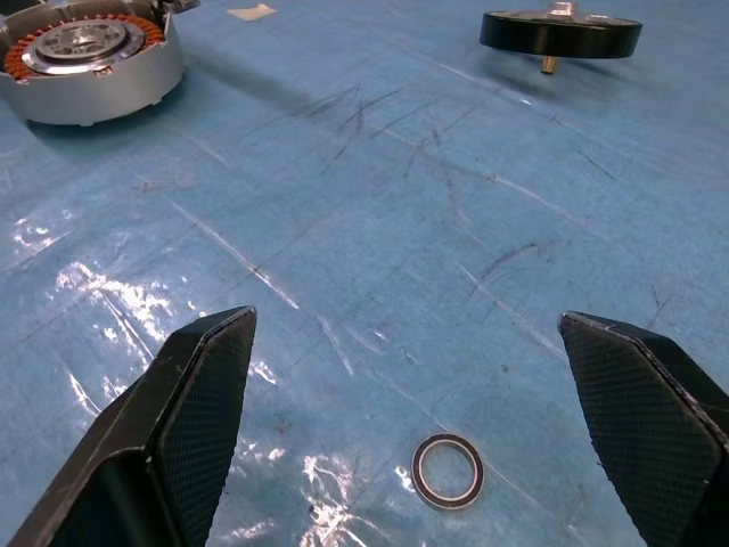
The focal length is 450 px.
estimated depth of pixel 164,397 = 2.6 inches
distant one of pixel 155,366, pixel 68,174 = pixel 68,174
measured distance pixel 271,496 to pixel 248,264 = 3.4 inches
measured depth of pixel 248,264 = 7.1 inches
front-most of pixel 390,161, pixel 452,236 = pixel 452,236
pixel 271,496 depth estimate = 5.2 inches
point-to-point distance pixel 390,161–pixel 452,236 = 2.2 inches
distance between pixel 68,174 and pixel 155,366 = 7.7 inches
